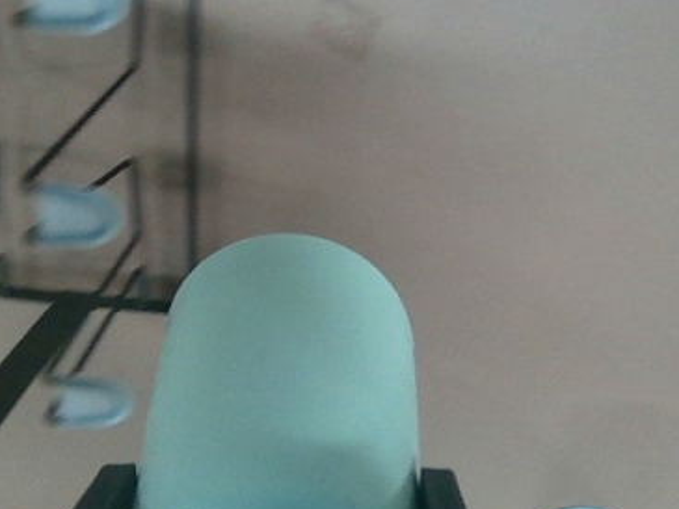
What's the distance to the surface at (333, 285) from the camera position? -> That's 179 mm.
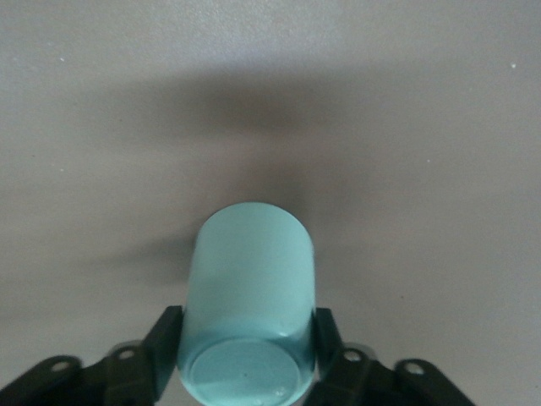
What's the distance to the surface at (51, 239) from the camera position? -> That's 195 mm.
